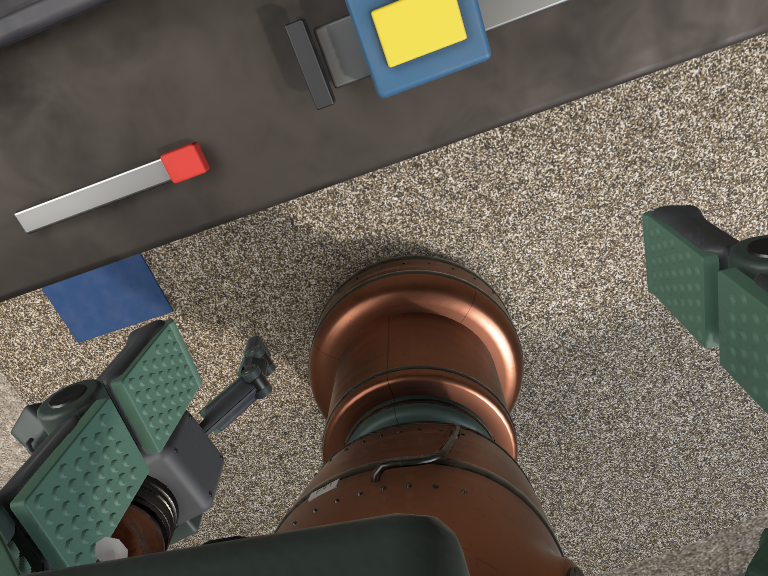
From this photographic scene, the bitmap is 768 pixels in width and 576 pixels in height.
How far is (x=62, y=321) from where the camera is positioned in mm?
1534

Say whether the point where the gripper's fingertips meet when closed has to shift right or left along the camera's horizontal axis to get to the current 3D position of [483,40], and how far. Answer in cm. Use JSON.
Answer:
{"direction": "right", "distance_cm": 6.7}

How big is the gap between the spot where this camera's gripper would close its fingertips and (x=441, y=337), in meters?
1.029

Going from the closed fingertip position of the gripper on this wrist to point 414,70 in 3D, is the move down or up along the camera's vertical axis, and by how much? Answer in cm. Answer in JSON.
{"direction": "up", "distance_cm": 16.7}

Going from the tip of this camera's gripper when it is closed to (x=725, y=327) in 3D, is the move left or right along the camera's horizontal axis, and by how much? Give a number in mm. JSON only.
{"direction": "right", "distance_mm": 67}

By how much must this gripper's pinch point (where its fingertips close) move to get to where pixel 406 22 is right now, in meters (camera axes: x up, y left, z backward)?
(0.194, -0.010, -0.241)

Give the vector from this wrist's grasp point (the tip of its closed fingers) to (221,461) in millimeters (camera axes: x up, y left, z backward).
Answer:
(-127, 130, -270)

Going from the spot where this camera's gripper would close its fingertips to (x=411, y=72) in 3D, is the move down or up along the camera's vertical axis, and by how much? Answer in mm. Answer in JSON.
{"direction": "up", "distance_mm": 166}

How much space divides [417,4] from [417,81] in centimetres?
5.2

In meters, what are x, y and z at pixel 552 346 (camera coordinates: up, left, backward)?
(-0.157, -0.452, -1.556)

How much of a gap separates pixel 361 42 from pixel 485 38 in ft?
0.298

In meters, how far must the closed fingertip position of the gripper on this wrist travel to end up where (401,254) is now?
1.277

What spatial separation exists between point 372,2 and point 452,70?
7.5 cm

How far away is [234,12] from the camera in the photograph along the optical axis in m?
0.491

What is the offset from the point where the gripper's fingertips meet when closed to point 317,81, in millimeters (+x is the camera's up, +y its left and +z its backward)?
(171, 59, -295)

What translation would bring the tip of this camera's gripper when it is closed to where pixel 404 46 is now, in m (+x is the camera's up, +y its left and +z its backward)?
(0.180, -0.009, -0.248)

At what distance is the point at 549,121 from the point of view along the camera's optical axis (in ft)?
4.282

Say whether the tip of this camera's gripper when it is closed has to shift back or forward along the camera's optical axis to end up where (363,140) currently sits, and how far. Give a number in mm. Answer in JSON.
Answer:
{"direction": "forward", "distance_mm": 364}

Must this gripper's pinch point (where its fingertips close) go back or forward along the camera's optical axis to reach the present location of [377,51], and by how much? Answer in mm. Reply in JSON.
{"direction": "forward", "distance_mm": 255}

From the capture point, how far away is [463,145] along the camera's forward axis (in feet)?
4.362
